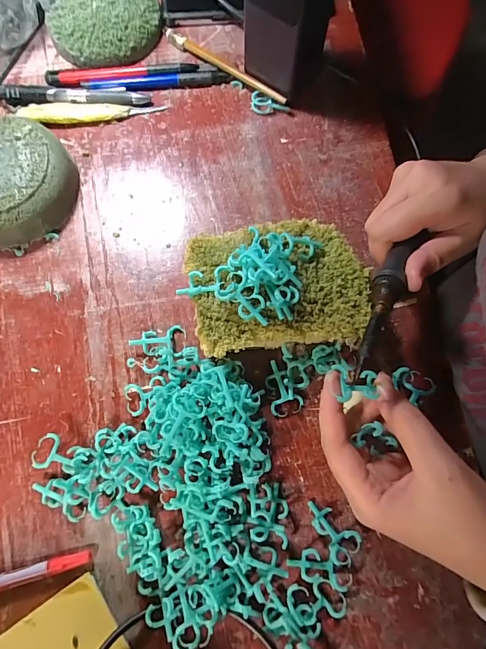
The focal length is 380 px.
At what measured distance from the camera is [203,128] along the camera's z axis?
351 millimetres

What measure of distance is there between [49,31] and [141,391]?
1.164 feet

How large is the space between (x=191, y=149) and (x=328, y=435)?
0.27 m

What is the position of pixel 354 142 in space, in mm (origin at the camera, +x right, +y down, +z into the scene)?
(102, -166, 346)

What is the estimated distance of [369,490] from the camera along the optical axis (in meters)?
0.23

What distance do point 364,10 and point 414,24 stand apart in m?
0.18

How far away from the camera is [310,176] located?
33.8 cm

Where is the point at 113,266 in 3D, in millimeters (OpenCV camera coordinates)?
(-109, -49, 319)

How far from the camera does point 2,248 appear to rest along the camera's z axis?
0.32 meters

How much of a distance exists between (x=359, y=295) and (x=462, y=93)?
1.44 m

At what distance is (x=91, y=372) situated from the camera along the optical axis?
298 millimetres

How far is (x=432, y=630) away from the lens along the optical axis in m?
0.26

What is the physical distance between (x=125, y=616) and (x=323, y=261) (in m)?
0.28

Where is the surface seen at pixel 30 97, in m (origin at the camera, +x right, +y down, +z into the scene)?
(-0.196, -0.209, 0.350)

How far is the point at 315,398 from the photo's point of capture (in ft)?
0.96

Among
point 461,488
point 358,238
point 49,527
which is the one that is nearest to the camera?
point 461,488

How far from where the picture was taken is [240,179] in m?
0.34

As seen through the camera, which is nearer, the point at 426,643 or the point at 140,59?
the point at 426,643

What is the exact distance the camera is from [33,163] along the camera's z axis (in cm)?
30.3

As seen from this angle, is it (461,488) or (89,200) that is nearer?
(461,488)

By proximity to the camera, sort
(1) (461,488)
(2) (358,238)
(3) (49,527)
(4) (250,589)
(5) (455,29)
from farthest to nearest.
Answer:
(5) (455,29), (2) (358,238), (3) (49,527), (4) (250,589), (1) (461,488)

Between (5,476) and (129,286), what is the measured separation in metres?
0.17

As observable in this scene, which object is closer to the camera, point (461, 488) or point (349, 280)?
point (461, 488)
